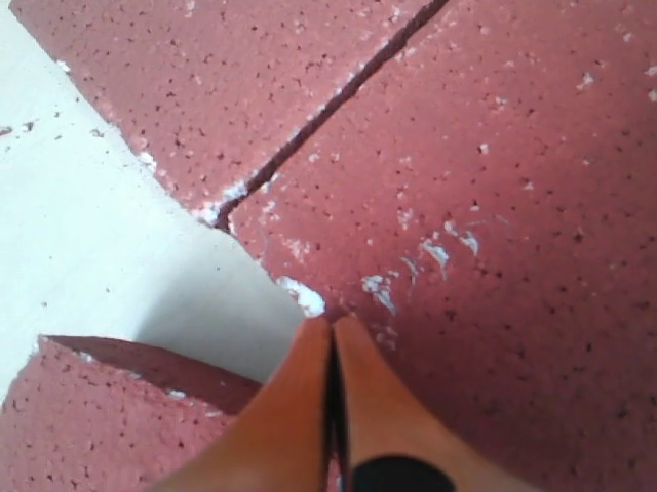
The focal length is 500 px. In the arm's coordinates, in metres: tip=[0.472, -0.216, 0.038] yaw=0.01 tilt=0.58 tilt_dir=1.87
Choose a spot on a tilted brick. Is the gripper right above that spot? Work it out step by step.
Tilted brick: at (81, 431)
Spot straight below the gripper: (338, 356)
Gap right in the picture ≈ -0.072 m
Gap up in the picture ≈ -0.020 m
Picture right, in the arm's axes = (cos(yaw), sin(yaw)) = (cos(0.01), sin(0.01)) = (1.000, 0.010)
Picture up, in the arm's axes = (-sin(yaw), cos(yaw)) = (-0.010, 1.000)
Move = gap right · picture right + gap up · picture up = -0.072 · (1.000, 0.010) + (-0.020) · (-0.010, 1.000) = (-0.072, -0.021) m
New position = tip + move = (0.472, -0.216) + (-0.072, -0.021) = (0.400, -0.237) m
Length of the move = √((-0.072)² + (-0.021)²) = 0.075 m
Lined up (within 0.02 m)? 0.075 ≥ 0.02, so no
